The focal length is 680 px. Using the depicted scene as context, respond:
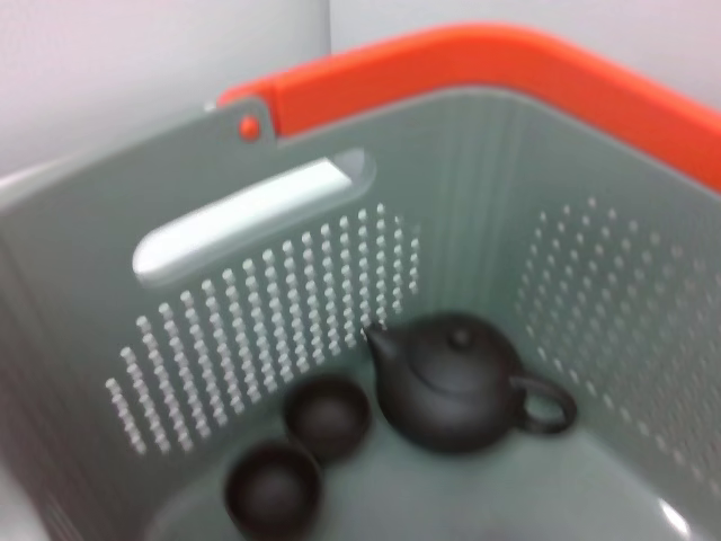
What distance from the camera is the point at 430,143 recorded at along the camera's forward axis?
1.057ft

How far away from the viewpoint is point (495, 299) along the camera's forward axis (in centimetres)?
38.7

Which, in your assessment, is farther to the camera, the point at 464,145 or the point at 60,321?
the point at 464,145

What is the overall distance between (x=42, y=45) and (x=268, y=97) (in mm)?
350

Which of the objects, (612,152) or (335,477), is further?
(335,477)

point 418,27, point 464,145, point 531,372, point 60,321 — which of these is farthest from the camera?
point 418,27

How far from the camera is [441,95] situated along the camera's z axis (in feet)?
1.006

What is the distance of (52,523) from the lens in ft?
0.745

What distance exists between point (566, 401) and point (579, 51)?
183 mm

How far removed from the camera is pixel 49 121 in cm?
56.6

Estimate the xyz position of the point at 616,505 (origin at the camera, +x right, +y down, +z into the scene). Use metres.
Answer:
(0.128, 0.120, 0.355)

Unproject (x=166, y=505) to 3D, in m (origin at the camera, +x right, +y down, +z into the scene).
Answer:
(-0.102, 0.118, 0.350)

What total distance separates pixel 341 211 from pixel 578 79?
0.388ft

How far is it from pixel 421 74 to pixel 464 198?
0.073 meters

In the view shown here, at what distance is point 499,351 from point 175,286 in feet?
0.574

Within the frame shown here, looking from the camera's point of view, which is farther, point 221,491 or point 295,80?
point 221,491

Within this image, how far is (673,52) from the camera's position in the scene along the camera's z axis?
34.5 centimetres

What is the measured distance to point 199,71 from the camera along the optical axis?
60.8 cm

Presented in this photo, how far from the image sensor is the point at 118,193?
0.797 ft

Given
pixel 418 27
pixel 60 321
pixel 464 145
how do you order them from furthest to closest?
pixel 418 27
pixel 464 145
pixel 60 321

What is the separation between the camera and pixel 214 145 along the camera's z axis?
26.0cm

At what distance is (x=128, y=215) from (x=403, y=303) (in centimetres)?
18.0

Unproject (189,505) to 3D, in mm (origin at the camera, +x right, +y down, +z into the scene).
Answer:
(-91, 119, 352)
